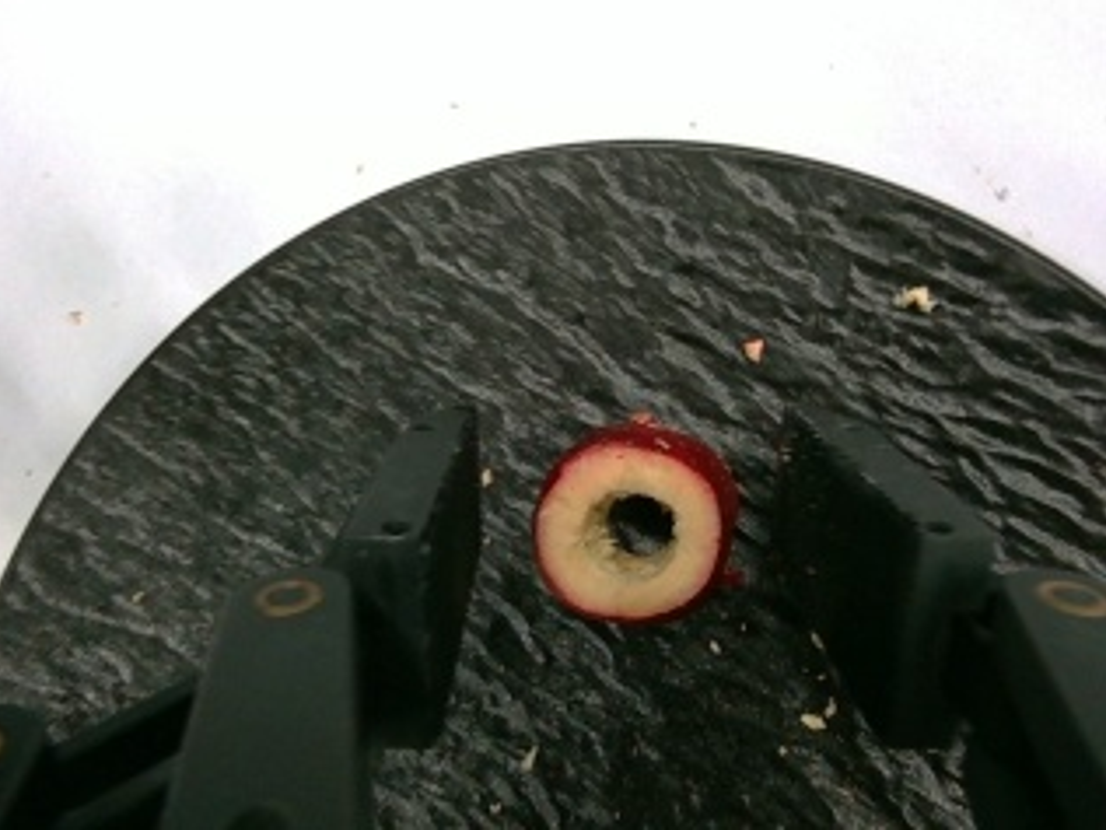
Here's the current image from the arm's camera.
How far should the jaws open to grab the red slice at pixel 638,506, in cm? 2.7 cm
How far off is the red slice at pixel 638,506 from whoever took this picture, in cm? 11.2 cm
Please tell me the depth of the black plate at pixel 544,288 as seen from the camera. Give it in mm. 129 mm
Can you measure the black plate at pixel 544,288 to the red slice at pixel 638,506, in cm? 4.1 cm
